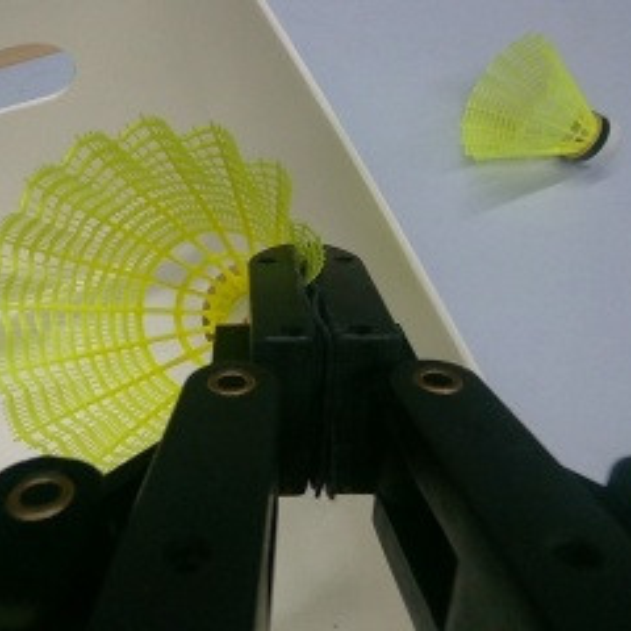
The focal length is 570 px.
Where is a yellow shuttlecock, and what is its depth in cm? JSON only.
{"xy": [529, 119], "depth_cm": 29.2}
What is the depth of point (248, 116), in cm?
18.4
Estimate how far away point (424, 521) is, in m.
0.073
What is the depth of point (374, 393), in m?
0.085
